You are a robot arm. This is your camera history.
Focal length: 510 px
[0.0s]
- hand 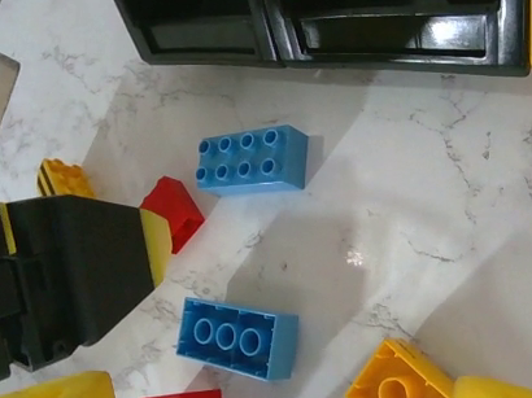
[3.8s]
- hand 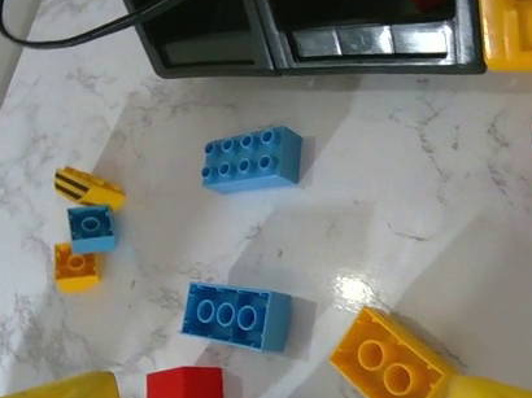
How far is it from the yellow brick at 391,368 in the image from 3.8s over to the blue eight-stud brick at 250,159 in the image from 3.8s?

Around 15.0 centimeters

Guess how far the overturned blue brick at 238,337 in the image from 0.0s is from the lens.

Around 25.7 centimeters

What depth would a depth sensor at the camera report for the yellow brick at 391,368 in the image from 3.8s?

Around 22.3 centimeters

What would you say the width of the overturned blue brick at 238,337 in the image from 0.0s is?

Around 3.2 centimeters

